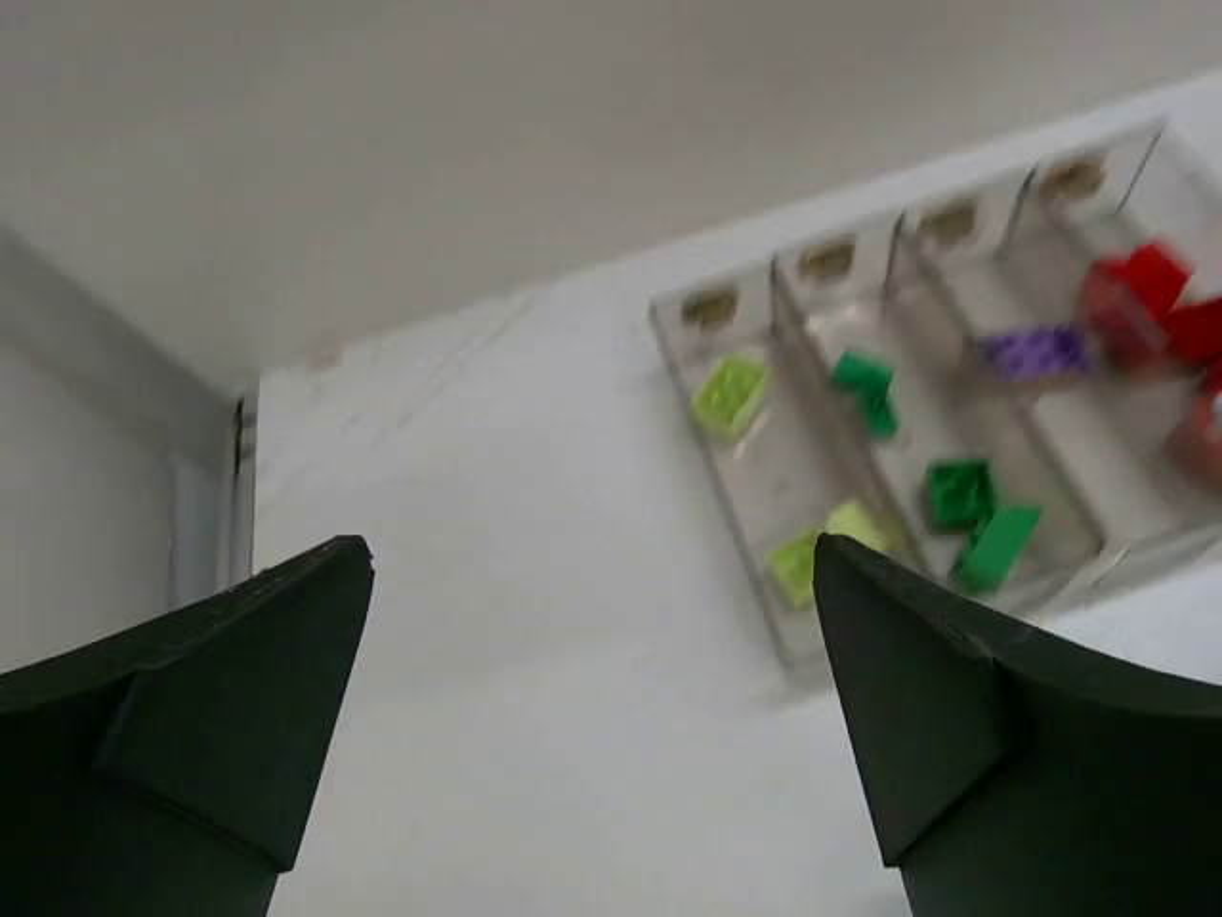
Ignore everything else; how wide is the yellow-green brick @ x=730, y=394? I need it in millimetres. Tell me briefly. The true width of the yellow-green brick @ x=730, y=394 is 35 mm.
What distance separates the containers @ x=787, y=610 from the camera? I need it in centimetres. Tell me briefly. The containers @ x=787, y=610 appears at a camera distance of 41.3 cm.
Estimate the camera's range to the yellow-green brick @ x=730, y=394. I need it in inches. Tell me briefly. Measured from the camera, the yellow-green brick @ x=730, y=394 is 18.2 in away.
